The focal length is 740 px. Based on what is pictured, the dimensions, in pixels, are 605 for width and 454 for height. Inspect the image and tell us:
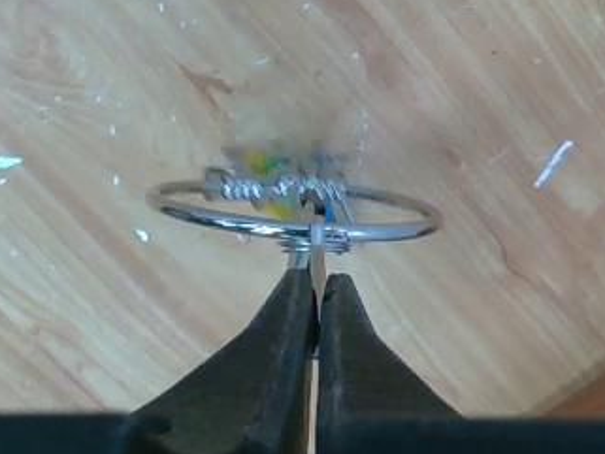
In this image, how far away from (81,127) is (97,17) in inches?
1.78

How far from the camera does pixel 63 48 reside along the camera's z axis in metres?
0.300

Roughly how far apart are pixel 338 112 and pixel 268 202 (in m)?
0.049

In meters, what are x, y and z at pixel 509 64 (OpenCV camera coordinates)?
(0.092, -0.072, 0.317)

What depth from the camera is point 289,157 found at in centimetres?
32.0

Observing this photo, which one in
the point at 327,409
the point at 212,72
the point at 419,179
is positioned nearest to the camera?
the point at 327,409

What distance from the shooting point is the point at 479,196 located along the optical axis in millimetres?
332

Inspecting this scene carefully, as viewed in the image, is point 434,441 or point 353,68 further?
point 353,68

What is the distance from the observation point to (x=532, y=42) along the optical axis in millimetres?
315

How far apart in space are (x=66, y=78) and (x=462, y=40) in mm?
167

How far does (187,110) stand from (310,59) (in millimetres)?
56

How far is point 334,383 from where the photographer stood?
90 millimetres

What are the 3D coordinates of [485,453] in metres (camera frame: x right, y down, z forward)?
(0.008, 0.010, 0.032)

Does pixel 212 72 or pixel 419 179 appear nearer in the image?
pixel 212 72

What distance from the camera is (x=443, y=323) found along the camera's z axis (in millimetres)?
347

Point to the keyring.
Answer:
(293, 210)

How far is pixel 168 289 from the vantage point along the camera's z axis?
0.331m

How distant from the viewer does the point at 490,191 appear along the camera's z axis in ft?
1.089
